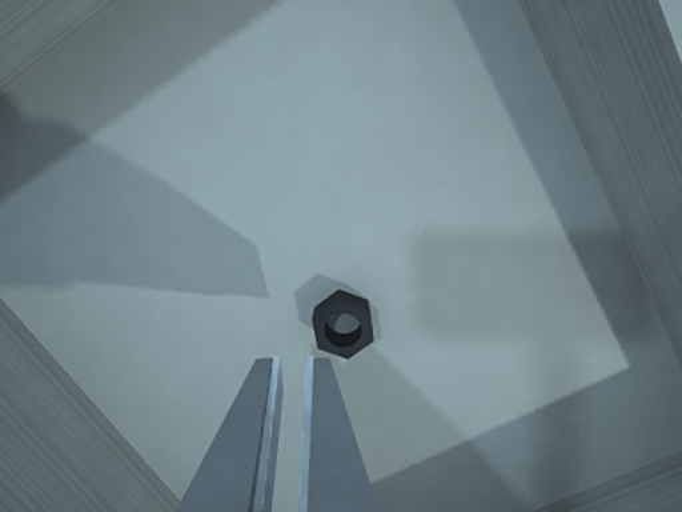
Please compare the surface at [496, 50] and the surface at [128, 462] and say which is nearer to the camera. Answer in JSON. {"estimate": "surface at [496, 50]"}
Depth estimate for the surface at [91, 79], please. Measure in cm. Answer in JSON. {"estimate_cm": 14.2}
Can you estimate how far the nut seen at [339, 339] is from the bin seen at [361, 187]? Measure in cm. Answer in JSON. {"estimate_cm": 5.3}
